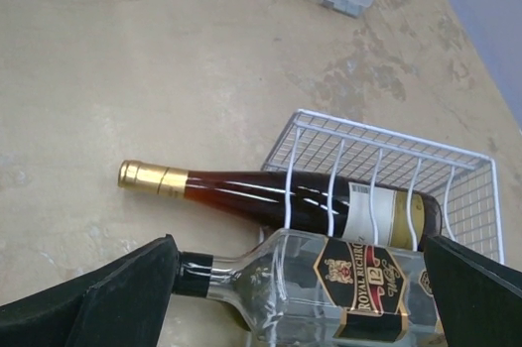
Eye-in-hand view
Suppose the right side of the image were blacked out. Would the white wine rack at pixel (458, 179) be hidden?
yes
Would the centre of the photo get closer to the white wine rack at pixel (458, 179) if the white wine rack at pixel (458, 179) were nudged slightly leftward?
yes
